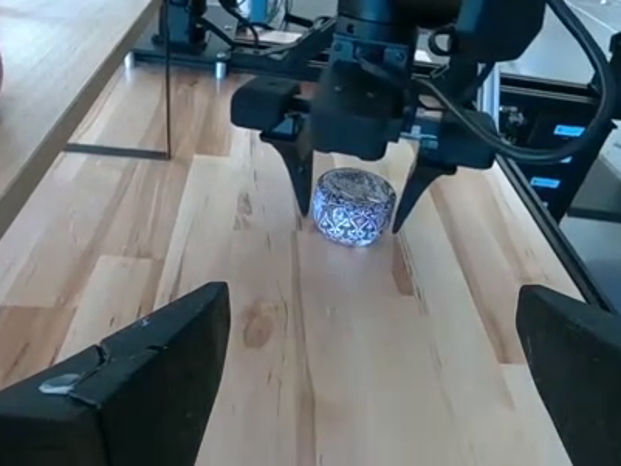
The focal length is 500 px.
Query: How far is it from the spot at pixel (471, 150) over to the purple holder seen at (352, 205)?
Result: 9.2 cm.
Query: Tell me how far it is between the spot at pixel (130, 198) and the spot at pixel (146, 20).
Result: 13.9 cm.
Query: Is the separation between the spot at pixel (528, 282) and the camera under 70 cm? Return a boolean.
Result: True
